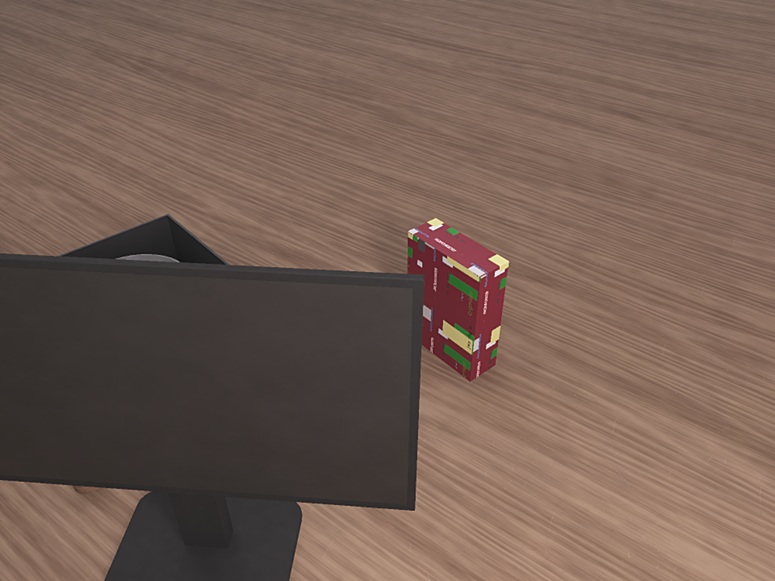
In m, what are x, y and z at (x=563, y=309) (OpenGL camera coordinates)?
(0.317, -0.034, -1.242)

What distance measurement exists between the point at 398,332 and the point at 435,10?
2.385 meters

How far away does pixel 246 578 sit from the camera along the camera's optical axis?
826 mm

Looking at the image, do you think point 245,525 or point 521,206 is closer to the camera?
point 245,525

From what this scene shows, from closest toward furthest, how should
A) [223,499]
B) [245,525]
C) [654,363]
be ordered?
[223,499] → [245,525] → [654,363]

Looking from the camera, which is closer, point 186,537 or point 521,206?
point 186,537

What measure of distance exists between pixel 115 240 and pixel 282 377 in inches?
28.09

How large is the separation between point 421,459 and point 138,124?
4.385 feet

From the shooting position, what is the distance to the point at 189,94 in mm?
2030

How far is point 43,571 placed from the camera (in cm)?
84.4

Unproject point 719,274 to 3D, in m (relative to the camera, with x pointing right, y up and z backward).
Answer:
(0.639, 0.030, -1.324)

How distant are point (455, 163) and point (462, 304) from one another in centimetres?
73.9

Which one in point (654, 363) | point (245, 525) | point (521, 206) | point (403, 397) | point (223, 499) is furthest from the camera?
point (521, 206)

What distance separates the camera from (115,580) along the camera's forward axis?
32.45 inches

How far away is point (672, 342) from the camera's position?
117.2 centimetres

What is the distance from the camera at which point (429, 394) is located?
42.43 inches

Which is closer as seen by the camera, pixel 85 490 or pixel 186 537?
pixel 186 537

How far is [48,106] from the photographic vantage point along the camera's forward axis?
196.1 cm

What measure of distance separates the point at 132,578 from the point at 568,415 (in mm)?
639

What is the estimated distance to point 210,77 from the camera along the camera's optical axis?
2142mm

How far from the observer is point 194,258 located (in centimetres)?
125.3

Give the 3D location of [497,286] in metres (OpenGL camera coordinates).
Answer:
(0.162, 0.007, -1.012)

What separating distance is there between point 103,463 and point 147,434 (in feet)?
0.268
